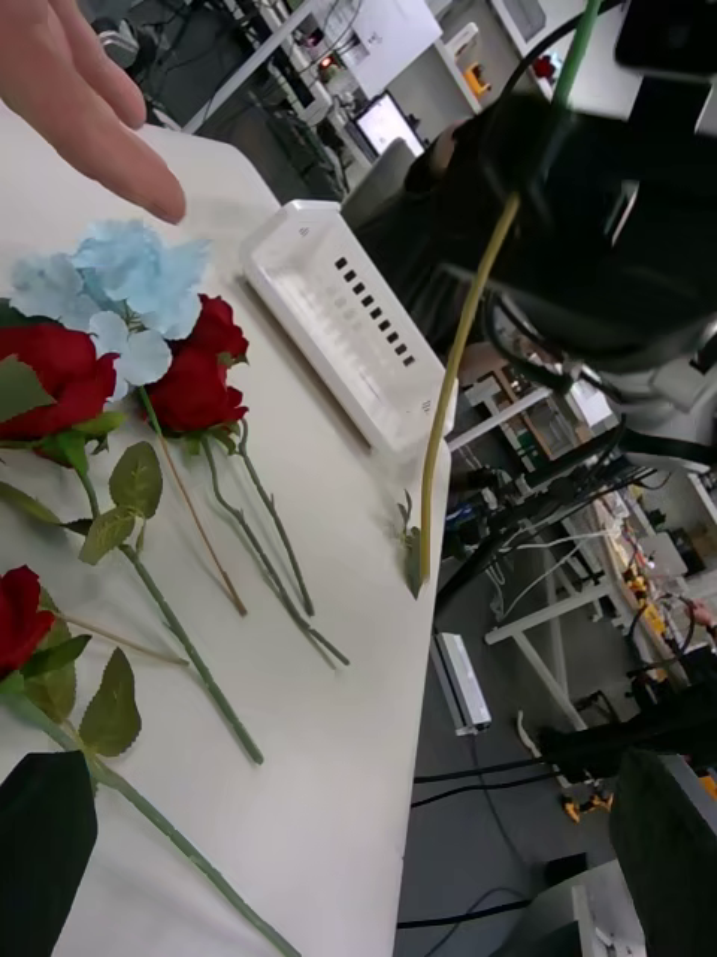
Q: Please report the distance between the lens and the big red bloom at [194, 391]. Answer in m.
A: 0.467 metres
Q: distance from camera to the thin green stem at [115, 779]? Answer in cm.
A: 28.5 centimetres
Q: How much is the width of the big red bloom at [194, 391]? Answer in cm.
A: 6.5 centimetres
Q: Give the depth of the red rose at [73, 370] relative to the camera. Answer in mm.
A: 337 millimetres
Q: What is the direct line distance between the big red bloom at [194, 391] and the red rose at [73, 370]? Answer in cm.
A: 13.5 centimetres
